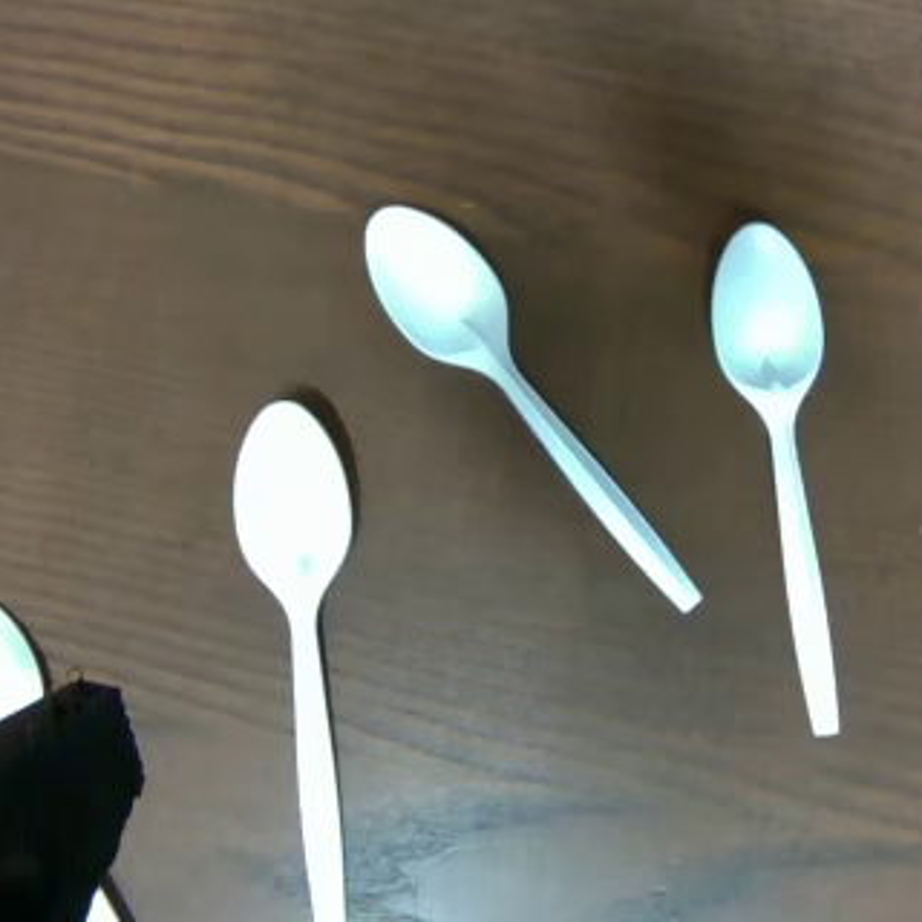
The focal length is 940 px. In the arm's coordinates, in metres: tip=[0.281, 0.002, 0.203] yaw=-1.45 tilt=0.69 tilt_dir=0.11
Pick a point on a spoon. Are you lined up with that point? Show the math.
Spoon: pixel (439, 286)
Spot straight below the gripper: (545, 664)
Error right in the image: about -0.037 m
Error up in the image: about 0.124 m
Image right, in the arm's axes = (cos(yaw), sin(yaw)) = (cos(-1.45), sin(-1.45)) = (0.121, -0.993)
Image up, in the arm's axes = (-sin(yaw), cos(yaw)) = (0.993, 0.121)
Move = error right * image right + error up * image up = -0.037 * (0.121, -0.993) + 0.124 * (0.993, 0.121) = (0.119, 0.052) m
Target = tip + move = (0.281, 0.002) + (0.119, 0.052) = (0.400, 0.054) m
Distance to move = sqrt(0.119^2 + 0.052^2) = 0.130 m
Lined up (within 0.02 m)? 0.130 >= 0.02, so no
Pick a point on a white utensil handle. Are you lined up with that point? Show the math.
White utensil handle: pixel (612, 505)
Spot straight below the gripper: (545, 664)
Error right in the image: about 0.021 m
Error up in the image: about 0.052 m
Image right, in the arm's axes = (cos(yaw), sin(yaw)) = (cos(-1.45), sin(-1.45)) = (0.121, -0.993)
Image up, in the arm's axes = (-sin(yaw), cos(yaw)) = (0.993, 0.121)
Move = error right * image right + error up * image up = 0.021 * (0.121, -0.993) + 0.052 * (0.993, 0.121) = (0.054, -0.015) m
Target = tip + move = (0.281, 0.002) + (0.054, -0.015) = (0.335, -0.013) m
Distance to move = sqrt(0.054^2 + (-0.015)^2) = 0.056 m
Lined up (within 0.02 m)? 0.056 >= 0.02, so no
